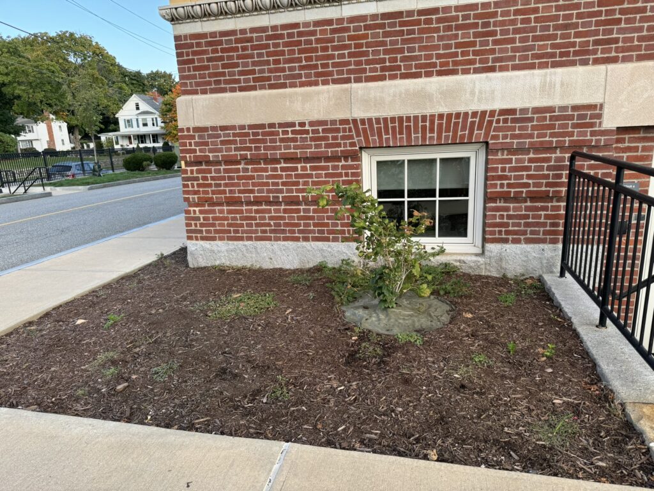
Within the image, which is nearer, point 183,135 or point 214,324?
point 214,324

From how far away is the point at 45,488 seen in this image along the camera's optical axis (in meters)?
2.25

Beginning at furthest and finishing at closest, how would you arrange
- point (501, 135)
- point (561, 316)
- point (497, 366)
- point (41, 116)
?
point (41, 116)
point (501, 135)
point (561, 316)
point (497, 366)

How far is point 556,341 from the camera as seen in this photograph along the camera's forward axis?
3373 mm

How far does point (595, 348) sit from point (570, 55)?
2.75m

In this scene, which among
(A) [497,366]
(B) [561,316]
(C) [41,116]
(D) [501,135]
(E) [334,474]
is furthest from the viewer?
(C) [41,116]

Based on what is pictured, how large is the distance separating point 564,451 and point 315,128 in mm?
3716

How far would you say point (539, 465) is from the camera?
2.25 metres

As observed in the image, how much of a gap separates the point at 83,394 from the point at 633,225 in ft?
16.4

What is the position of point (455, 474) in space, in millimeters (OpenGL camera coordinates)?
(604, -1074, -2191)

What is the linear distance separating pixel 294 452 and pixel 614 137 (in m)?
4.06

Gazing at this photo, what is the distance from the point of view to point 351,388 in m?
2.94

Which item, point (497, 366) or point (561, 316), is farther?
point (561, 316)

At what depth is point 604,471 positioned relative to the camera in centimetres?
219

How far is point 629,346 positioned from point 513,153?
2.17 meters

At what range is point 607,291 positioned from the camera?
10.5 ft

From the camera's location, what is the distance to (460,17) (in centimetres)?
445

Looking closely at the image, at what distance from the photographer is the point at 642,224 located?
462 centimetres

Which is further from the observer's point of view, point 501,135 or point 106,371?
point 501,135

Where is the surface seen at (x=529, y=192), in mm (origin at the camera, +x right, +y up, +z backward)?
(2021, 527, -4672)

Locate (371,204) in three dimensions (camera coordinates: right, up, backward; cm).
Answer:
(35, 32, -370)

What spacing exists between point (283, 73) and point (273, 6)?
25.8 inches

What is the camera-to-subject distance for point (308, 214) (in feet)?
17.2
